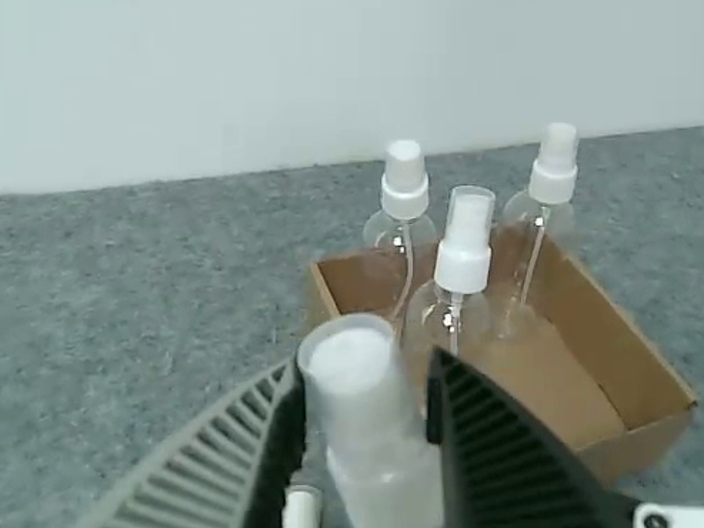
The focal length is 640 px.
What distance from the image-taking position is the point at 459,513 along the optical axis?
0.085 m

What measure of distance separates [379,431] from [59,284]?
298 mm

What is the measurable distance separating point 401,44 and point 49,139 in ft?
0.817

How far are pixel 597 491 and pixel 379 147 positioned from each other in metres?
0.431

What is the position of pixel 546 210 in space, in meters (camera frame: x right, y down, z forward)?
(0.100, -0.028, 0.329)

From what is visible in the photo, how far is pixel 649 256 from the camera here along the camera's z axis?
0.395 meters

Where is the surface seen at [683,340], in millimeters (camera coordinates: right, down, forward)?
(184, 42, 350)

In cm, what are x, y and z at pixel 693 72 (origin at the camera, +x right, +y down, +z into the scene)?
(27.6, -15.5, 51.1)

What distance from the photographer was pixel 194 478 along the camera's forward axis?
0.092 m

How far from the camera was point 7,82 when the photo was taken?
0.421 m

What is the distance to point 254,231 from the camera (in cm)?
40.9

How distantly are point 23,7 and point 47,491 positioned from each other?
11.16 inches

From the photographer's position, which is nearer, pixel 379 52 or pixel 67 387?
pixel 67 387

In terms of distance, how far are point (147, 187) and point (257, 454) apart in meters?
0.368

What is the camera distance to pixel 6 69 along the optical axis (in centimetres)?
41.7

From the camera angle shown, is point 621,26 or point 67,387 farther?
point 621,26

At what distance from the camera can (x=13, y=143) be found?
441 mm

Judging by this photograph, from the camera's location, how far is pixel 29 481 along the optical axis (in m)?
0.293

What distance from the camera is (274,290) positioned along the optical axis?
1.223 ft

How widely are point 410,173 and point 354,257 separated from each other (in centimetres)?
7.7

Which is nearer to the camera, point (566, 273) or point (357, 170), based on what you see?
point (566, 273)
